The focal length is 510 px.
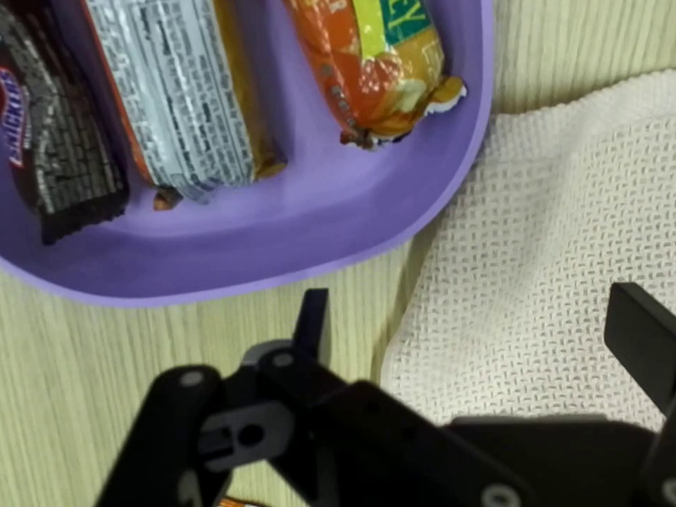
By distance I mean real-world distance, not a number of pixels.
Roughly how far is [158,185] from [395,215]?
82mm

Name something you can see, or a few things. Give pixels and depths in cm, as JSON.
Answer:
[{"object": "purple tray", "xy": [149, 300], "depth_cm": 18.4}, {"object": "pale cloth", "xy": [593, 211], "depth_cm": 20.4}]

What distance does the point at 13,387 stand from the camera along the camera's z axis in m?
0.23

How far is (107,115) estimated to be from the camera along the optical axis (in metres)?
0.19

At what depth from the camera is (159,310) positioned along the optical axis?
0.725 feet

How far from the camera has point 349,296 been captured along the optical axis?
22.2 centimetres

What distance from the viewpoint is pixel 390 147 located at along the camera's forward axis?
0.641ft

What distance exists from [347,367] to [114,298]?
103mm

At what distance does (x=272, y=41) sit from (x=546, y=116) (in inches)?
3.83

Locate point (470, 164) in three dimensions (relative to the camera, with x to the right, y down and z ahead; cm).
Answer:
(4.4, -3.0, 16.9)

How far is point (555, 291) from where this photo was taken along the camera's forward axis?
218mm

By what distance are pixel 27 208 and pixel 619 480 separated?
197mm

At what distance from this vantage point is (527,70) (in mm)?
188

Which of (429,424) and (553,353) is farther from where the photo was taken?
(553,353)

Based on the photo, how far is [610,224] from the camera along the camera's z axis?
0.682ft

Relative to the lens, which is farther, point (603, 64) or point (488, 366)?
point (488, 366)

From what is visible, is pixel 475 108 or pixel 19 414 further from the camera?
pixel 19 414

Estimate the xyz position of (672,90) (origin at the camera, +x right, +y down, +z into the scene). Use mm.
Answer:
(127, -62, 187)
